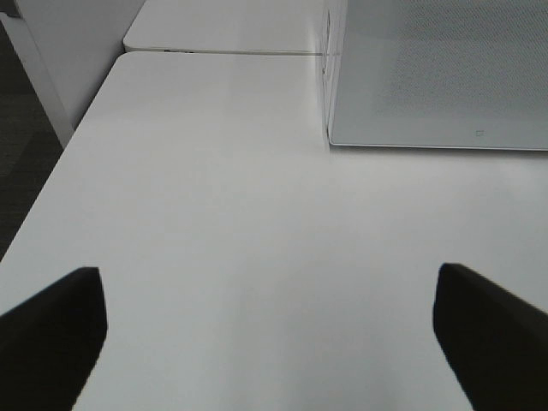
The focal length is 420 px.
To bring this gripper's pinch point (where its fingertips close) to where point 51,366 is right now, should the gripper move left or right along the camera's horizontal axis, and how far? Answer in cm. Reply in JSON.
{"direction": "left", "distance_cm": 4.8}

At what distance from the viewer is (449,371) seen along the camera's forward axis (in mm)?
335

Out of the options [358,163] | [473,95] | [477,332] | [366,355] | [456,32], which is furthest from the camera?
[358,163]

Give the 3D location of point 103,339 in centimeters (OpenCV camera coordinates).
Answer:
(-4.7, 4.3, 11.9)

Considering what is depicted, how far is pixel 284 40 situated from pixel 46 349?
66.7cm

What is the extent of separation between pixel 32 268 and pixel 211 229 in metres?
0.175

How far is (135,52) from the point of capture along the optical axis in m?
0.692

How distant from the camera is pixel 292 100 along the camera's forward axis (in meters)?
0.585

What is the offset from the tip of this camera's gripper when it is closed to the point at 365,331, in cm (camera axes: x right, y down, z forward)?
(7.9, 9.1, 23.9)

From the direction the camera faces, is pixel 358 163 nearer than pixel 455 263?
No

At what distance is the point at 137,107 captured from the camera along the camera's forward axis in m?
0.592

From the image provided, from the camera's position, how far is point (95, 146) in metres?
0.538

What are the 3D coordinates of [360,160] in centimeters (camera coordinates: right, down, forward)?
(10.5, -3.1, 50.0)

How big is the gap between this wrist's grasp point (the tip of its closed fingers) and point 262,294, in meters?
0.275

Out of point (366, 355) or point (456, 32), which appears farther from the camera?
point (456, 32)

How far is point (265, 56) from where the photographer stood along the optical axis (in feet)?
2.181

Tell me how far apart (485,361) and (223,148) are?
1.478 feet

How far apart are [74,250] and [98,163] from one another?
128 millimetres

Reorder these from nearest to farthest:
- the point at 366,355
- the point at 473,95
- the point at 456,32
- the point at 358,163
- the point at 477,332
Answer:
1. the point at 477,332
2. the point at 366,355
3. the point at 456,32
4. the point at 473,95
5. the point at 358,163

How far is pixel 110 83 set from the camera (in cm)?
63.4

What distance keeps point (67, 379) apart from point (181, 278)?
0.308m

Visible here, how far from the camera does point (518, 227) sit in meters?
0.425

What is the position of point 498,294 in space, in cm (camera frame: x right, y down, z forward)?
(5.2, 2.5, 9.9)

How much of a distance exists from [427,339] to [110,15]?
64.5 cm

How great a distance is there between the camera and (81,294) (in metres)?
0.105

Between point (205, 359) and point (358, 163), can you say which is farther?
point (358, 163)

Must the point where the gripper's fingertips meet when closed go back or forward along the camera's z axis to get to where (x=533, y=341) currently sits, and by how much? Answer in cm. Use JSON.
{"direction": "back", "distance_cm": 4.0}
